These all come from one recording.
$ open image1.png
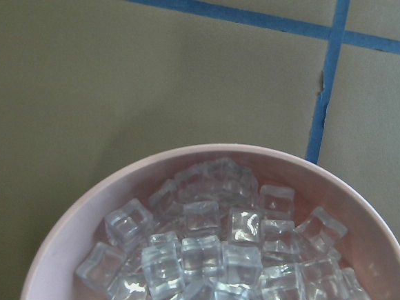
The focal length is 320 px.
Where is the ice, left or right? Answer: left
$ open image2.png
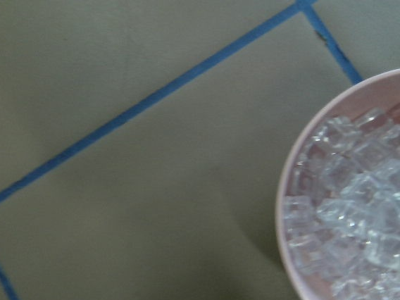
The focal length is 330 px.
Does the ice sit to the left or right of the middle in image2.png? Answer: right
